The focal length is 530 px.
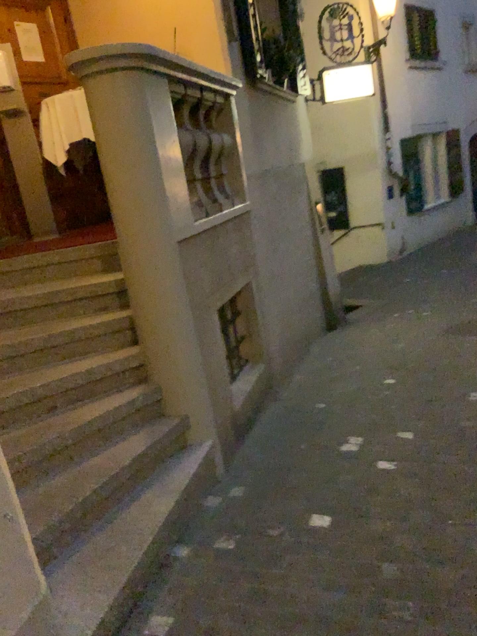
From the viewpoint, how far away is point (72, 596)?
1918mm

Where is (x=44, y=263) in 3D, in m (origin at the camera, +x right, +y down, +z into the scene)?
(-1.18, -0.29, 3.25)

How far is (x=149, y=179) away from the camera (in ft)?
8.22

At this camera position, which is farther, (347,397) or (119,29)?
(119,29)

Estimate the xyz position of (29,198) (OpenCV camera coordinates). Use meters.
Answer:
(-1.67, -0.90, 4.28)

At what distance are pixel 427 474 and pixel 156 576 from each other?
149cm

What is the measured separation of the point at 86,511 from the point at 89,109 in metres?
1.81

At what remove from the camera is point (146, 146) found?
2480mm

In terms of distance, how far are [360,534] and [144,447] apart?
3.53 ft

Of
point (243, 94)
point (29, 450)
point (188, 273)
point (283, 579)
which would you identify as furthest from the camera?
point (243, 94)

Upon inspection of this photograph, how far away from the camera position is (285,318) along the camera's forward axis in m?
4.85

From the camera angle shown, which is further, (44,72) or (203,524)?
(44,72)

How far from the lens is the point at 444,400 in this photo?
3840 millimetres

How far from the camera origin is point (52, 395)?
8.71ft

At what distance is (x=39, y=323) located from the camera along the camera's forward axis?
2.93 meters

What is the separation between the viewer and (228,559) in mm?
2260

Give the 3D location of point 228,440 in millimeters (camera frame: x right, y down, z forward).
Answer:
(-51, 752, 3102)

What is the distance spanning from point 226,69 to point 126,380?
2463 mm

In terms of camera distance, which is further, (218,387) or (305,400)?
(305,400)

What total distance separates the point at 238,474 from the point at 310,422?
866 millimetres

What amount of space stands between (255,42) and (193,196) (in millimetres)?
1940

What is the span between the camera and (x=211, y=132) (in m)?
3.45

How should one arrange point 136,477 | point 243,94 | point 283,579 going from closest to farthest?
point 283,579, point 136,477, point 243,94
